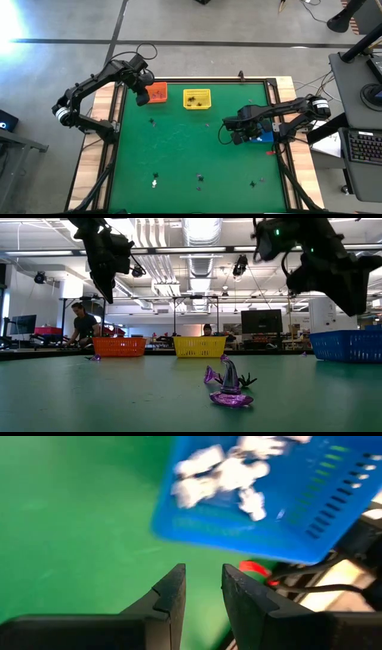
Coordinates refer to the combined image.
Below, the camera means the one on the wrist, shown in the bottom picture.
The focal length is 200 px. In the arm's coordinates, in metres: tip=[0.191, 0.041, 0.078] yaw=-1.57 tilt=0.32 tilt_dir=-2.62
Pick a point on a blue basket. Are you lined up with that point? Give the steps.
Blue basket: pixel (310, 525)
Going straight down, the gripper lands at: (198, 539)
Offset right in the picture ~ 0.108 m
Offset up in the picture ~ -0.012 m, ignoring height (the point only appears above the landing spot because of the viewpoint)
Picture right, in the arm's axes = (cos(yaw), sin(yaw)) = (cos(-1.57), sin(-1.57)) = (0.001, -1.000)
Picture up, in the arm's axes = (-sin(yaw), cos(yaw)) = (1.000, 0.001)
Move = offset right * picture right + offset up * picture up = 0.108 * (0.001, -1.000) + (-0.012) * (1.000, 0.001) = (-0.012, -0.108) m
New position = tip + move = (0.191, 0.041) + (-0.012, -0.108) = (0.179, -0.067) m
Distance to move = sqrt((-0.012)**2 + (-0.108)**2) = 0.109 m
Lined up (within 0.02 m)? 0.109 >= 0.02, so no
